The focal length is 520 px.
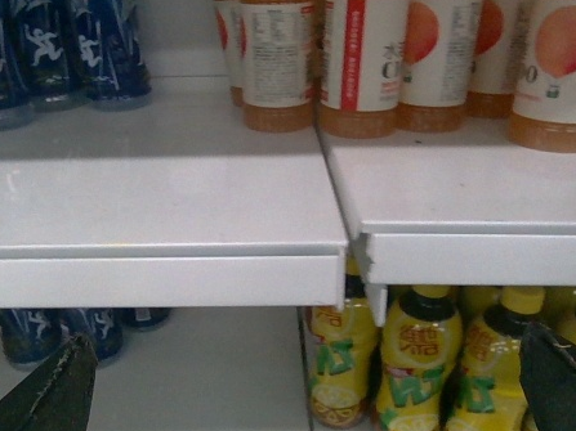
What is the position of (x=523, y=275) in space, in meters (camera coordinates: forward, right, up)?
(0.301, 0.134, -0.035)

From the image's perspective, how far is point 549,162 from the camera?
14.96 inches

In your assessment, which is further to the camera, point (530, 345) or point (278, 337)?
point (278, 337)

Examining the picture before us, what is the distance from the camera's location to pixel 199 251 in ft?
0.959

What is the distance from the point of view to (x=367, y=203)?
320 mm

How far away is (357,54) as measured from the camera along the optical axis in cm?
39.7

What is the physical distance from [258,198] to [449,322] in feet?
0.671

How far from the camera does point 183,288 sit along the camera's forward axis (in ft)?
0.973

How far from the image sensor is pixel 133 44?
0.511 m

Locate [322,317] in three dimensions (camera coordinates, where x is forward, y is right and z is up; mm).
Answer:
(473, 31, -94)

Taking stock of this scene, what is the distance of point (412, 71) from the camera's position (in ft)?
1.400

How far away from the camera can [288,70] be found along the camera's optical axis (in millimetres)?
435

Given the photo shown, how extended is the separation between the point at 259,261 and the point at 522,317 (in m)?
0.248

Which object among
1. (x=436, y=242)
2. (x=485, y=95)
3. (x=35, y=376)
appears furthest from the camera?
(x=485, y=95)

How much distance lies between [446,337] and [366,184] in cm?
17.3

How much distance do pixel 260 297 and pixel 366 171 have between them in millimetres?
124

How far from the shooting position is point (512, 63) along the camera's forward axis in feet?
1.496

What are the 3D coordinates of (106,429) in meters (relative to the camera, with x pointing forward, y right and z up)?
(0.531, -0.196, -0.231)

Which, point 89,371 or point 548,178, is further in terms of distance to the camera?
point 548,178

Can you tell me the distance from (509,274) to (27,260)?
10.93 inches

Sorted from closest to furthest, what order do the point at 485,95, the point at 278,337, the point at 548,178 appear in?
1. the point at 548,178
2. the point at 485,95
3. the point at 278,337

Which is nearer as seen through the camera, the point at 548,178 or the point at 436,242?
the point at 436,242

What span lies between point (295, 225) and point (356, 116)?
144 millimetres
